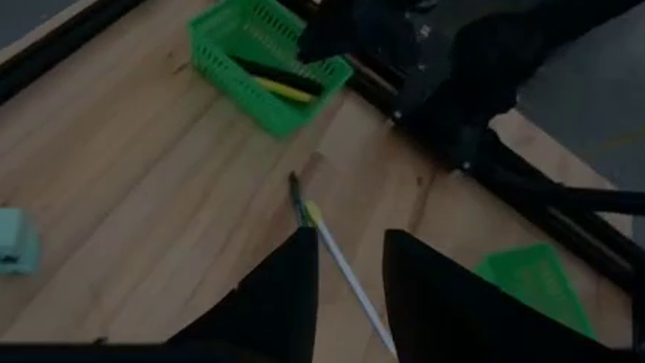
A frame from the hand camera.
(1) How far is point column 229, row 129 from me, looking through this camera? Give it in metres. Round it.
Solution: 0.5 meters
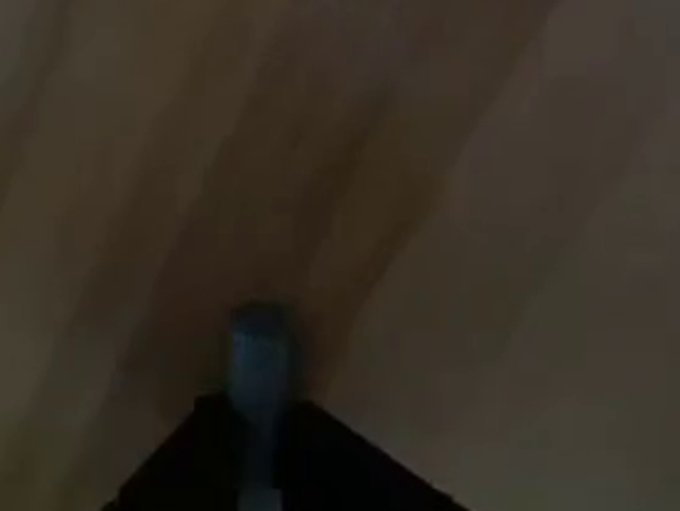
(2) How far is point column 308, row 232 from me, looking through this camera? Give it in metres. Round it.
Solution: 0.1 meters
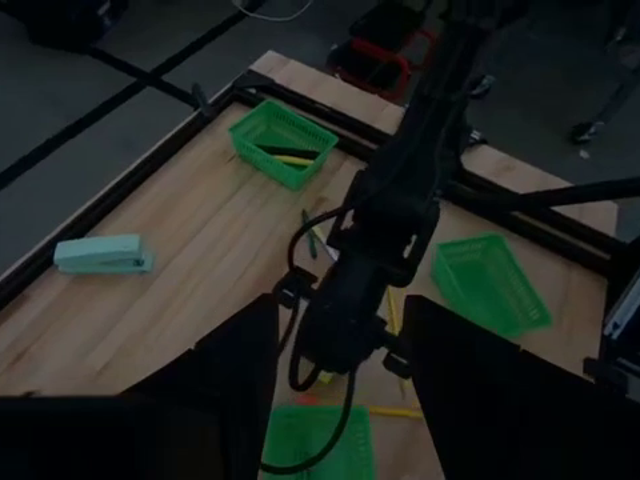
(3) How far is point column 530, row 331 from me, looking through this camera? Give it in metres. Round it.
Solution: 0.6 meters
